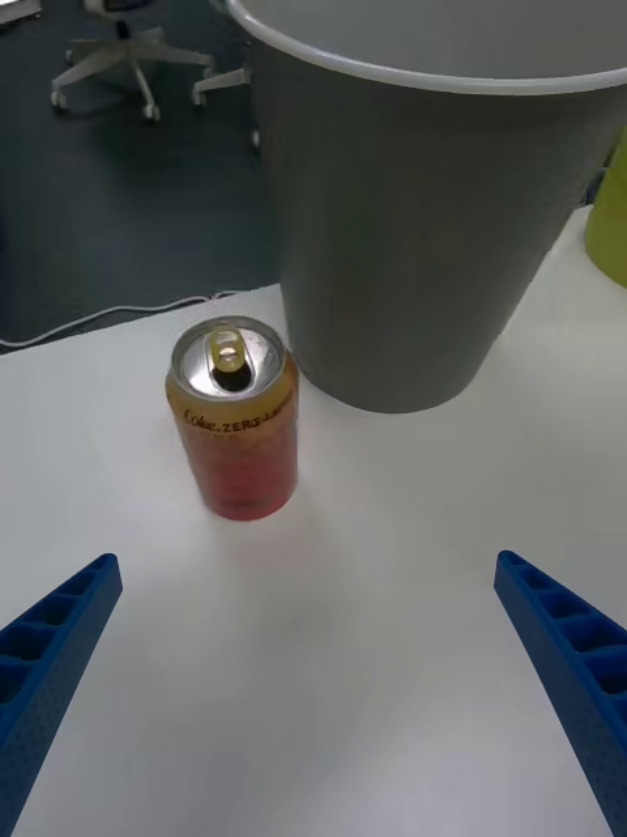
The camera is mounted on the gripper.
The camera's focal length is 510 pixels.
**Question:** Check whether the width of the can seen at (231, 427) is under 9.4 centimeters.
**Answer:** yes

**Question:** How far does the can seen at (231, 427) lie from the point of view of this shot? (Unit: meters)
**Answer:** Roughly 0.235 meters from the viewpoint.

